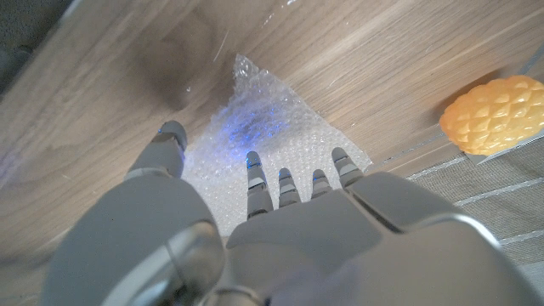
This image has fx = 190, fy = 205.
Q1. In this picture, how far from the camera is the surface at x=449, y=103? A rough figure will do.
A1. About 29 cm.

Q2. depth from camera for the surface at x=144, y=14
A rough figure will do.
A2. About 10 cm.

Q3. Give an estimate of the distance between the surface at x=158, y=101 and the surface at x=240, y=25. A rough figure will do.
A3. About 8 cm.

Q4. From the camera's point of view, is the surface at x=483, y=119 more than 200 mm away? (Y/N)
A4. Y.

